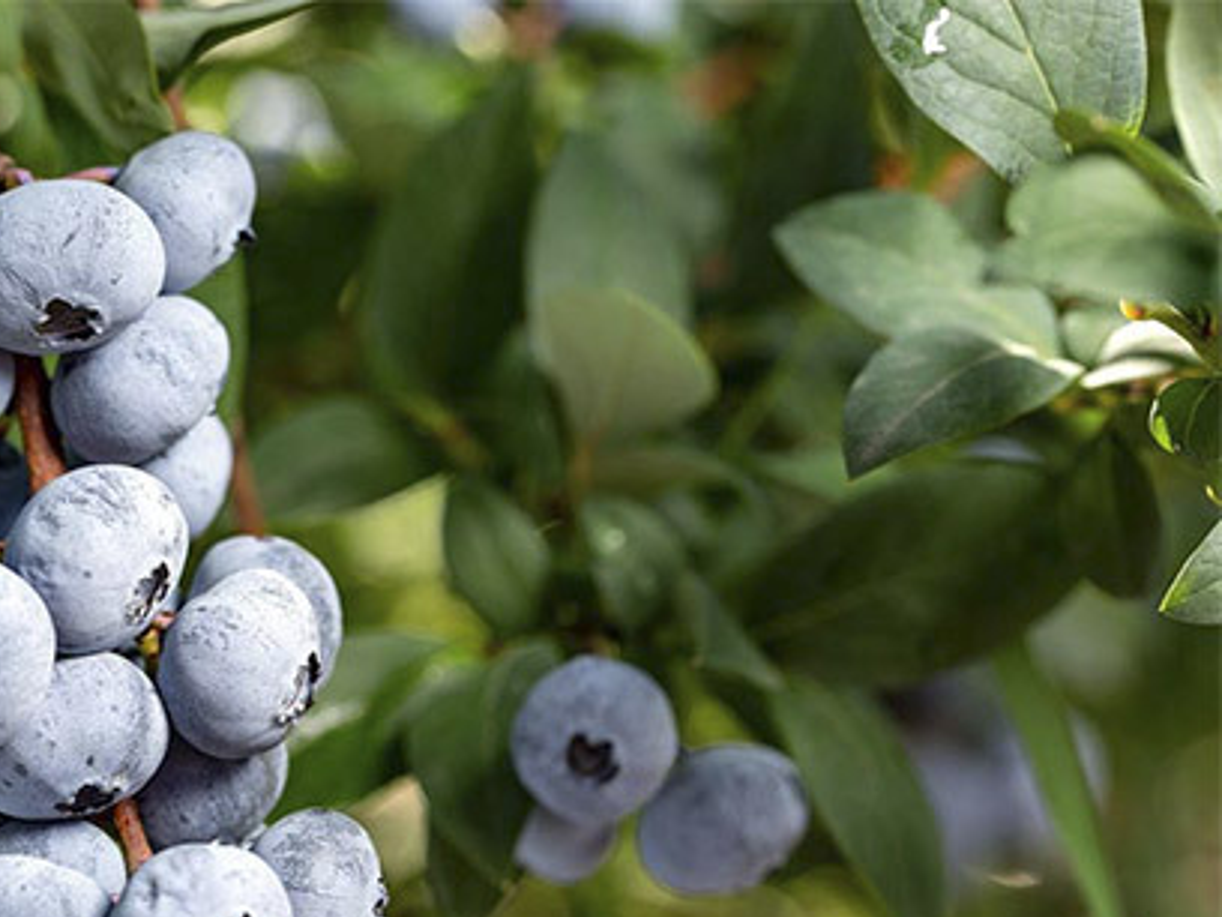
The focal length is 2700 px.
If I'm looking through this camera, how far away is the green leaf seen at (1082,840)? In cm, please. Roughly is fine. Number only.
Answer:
26
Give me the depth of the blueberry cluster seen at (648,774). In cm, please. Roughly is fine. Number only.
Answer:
25
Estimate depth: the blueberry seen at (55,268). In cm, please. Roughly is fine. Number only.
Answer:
20
